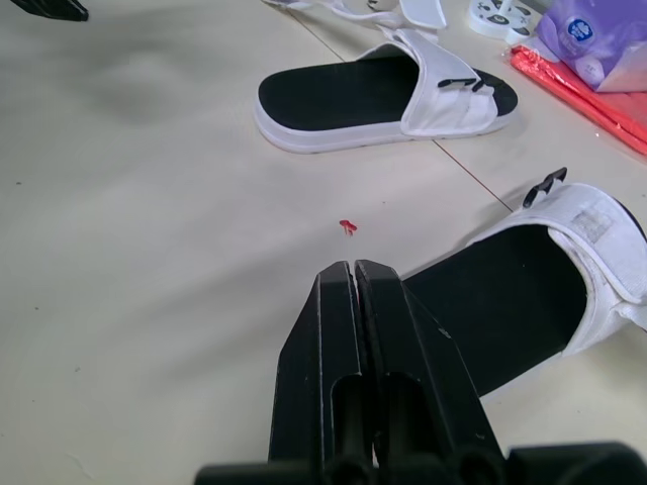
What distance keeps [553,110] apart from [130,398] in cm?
48.0

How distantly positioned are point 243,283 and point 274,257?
0.089ft

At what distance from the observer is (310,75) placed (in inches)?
13.03

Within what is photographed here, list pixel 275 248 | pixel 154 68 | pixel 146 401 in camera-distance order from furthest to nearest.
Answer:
pixel 154 68
pixel 275 248
pixel 146 401

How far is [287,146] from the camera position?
0.30 meters

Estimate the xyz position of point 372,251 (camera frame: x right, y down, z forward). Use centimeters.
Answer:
(3.2, 0.2, 26.7)

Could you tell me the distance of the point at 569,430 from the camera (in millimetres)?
218

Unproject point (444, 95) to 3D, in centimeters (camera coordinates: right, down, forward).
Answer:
(9.6, -12.4, 31.7)

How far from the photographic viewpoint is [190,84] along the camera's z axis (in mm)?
325

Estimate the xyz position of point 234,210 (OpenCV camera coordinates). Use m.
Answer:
(-0.061, -0.025, 0.264)

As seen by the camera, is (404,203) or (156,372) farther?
(404,203)

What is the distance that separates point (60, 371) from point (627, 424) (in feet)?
1.02

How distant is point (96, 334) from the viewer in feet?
0.67

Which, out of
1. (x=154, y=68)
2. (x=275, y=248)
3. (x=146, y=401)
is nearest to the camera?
(x=146, y=401)

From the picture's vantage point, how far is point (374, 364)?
65mm

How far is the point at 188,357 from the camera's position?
0.673 feet

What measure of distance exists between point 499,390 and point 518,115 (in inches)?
12.01

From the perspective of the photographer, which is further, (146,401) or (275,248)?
(275,248)

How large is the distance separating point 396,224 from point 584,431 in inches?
6.51

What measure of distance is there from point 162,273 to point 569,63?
48.1 cm

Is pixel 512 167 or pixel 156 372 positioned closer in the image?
pixel 156 372

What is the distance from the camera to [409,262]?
26.6 cm

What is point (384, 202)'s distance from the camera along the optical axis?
0.964 ft
